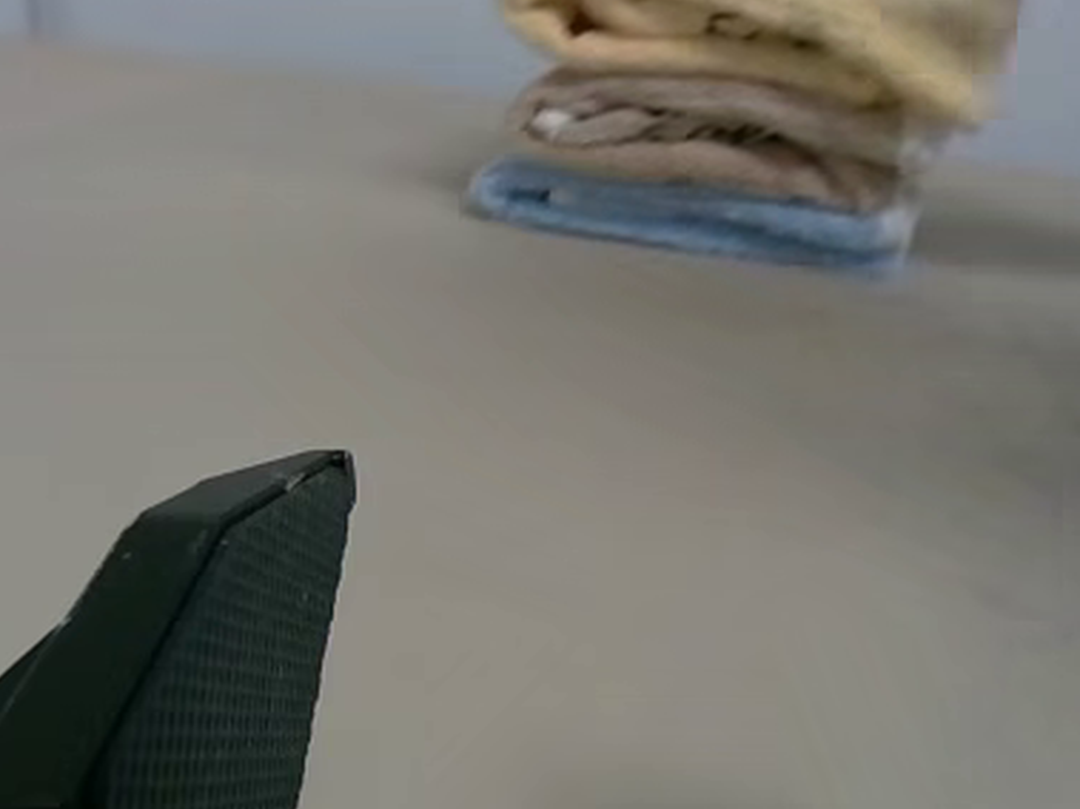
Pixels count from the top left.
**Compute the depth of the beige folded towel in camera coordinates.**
Close to 39 cm.

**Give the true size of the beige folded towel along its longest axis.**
14 cm.

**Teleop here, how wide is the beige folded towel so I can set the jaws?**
Roughly 4 cm.

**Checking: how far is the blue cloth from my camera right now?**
Estimated at 41 cm.

